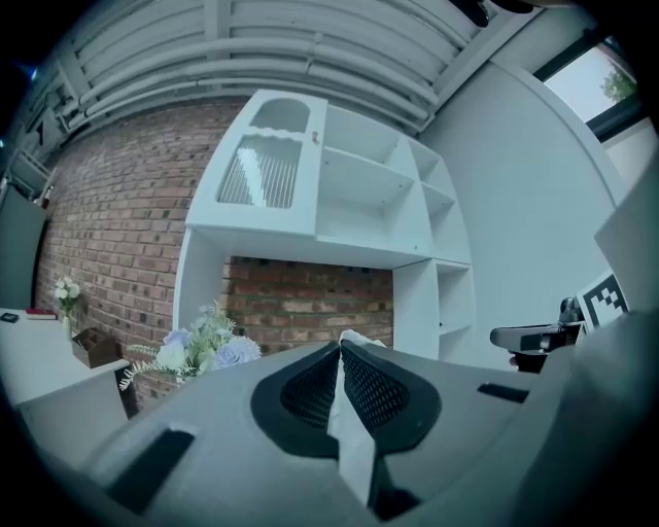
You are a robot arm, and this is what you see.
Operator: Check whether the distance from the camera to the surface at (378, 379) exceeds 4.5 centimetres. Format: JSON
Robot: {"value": true}
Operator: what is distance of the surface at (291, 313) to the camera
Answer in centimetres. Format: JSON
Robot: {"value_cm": 58.5}
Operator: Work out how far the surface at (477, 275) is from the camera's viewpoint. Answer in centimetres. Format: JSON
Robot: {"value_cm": 75.6}
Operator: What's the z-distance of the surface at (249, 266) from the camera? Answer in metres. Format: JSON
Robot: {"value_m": 0.570}
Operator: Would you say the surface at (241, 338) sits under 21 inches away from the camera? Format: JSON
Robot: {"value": true}
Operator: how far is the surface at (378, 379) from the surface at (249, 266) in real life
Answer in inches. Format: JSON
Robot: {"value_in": 24.3}
